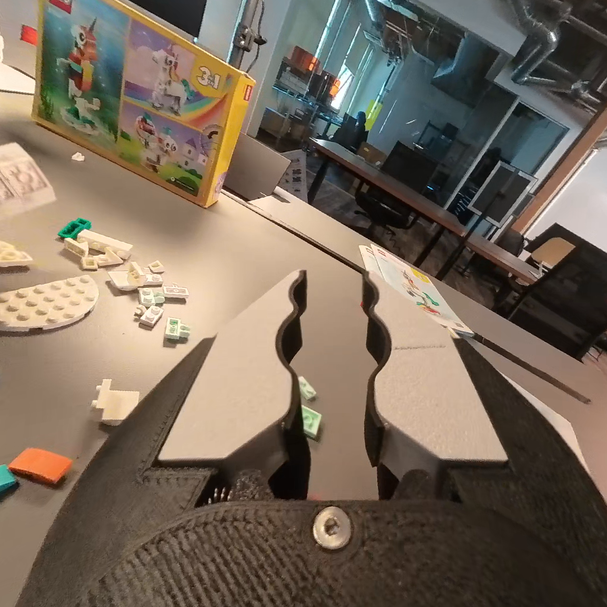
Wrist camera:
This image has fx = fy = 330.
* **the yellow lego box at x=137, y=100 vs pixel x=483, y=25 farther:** pixel x=483, y=25
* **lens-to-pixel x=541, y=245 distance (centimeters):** 214
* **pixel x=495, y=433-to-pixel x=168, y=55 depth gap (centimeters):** 26
